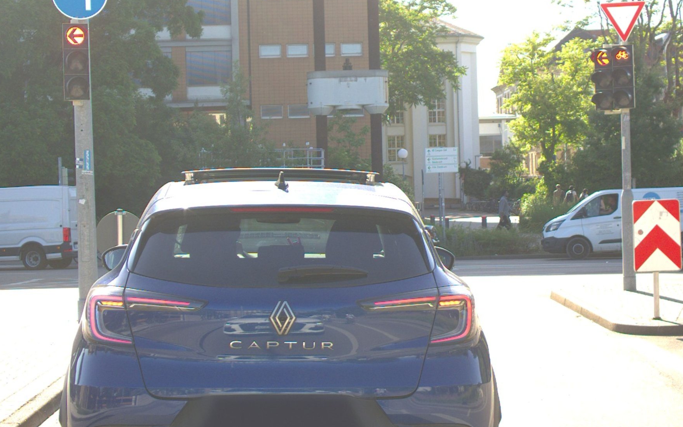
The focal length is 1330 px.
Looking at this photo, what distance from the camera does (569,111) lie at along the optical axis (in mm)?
76482

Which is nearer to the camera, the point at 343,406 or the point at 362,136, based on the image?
the point at 343,406

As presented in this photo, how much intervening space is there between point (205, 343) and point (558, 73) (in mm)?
76278

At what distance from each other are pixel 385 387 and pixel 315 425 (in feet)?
0.99

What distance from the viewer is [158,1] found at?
60.5 m

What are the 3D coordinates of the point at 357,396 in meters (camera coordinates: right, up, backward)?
(0.06, -0.68, -4.98)

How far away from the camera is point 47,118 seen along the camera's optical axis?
5193 cm

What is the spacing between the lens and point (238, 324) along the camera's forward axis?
15.7ft

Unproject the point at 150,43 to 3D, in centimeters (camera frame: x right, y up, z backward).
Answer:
(-786, 693, -5478)

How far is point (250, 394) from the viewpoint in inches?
194

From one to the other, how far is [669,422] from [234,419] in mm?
4681

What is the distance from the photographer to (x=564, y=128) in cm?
7873

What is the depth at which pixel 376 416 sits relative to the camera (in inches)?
198

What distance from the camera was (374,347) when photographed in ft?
16.5

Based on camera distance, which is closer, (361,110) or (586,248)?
(586,248)

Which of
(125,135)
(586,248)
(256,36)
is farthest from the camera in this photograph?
(256,36)

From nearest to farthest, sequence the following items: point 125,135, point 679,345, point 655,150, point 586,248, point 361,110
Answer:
point 679,345
point 586,248
point 655,150
point 125,135
point 361,110

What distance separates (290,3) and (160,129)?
825 inches

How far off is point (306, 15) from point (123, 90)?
91.7 feet

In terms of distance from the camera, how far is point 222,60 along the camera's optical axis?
79.8 m

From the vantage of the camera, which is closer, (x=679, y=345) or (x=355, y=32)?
(x=679, y=345)

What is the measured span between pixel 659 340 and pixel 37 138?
40.5m

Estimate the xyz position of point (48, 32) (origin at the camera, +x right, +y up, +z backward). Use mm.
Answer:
(-11293, 6902, -51156)
